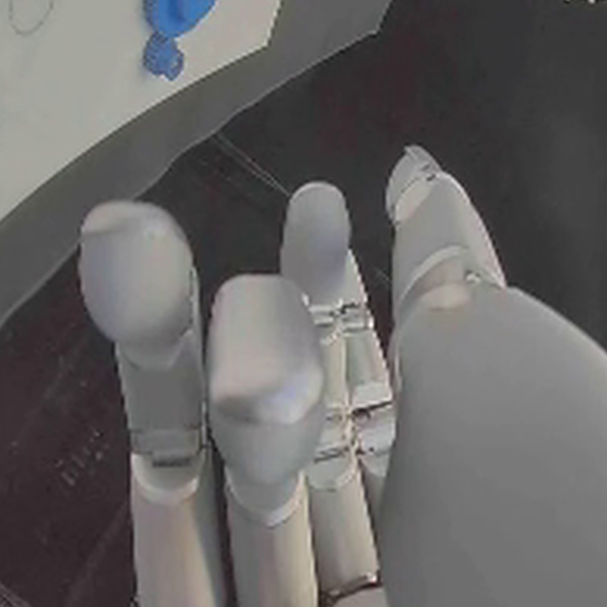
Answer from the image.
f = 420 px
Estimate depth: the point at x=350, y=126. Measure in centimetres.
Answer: 103.2 centimetres.
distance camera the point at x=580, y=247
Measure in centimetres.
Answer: 103.0 centimetres.
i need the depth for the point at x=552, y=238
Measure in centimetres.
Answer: 104.3 centimetres.
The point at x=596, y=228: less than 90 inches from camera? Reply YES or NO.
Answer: YES.
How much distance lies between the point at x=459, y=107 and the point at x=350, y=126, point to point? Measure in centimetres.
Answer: 28.6 centimetres.
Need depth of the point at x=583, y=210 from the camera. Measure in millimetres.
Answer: 992 millimetres.
